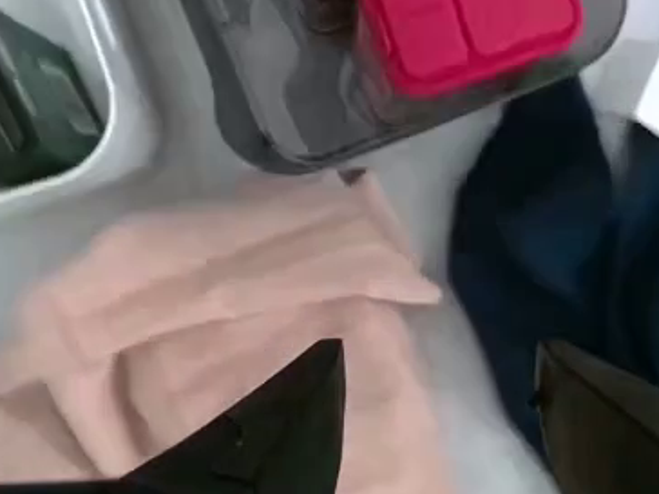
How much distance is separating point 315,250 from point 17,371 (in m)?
0.119

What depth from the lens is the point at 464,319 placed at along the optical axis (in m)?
0.270

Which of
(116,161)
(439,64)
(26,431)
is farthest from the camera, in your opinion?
(26,431)

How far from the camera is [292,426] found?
7.1 centimetres

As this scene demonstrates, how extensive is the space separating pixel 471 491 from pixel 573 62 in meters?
0.202

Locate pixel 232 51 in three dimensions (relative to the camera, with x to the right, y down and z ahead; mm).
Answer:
(-42, -86, 268)

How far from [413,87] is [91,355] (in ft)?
0.488

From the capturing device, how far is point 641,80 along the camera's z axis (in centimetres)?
25.4

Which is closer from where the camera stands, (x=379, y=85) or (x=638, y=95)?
(x=379, y=85)

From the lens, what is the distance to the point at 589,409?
78 millimetres

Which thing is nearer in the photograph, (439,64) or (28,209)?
(439,64)

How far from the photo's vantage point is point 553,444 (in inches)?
3.64

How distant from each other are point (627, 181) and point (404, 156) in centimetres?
10.4

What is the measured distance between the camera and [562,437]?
8.8 cm

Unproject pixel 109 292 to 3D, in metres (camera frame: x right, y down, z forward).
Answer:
(-0.079, 0.017, 0.221)

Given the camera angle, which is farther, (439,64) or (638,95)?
(638,95)

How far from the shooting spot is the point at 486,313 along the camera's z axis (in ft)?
0.850

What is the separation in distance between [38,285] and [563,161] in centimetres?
21.1

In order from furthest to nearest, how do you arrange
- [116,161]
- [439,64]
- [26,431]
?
[26,431] > [116,161] > [439,64]

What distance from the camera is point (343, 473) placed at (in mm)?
233

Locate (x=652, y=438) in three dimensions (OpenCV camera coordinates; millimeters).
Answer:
(37, 22, 63)

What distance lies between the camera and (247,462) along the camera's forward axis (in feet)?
0.206
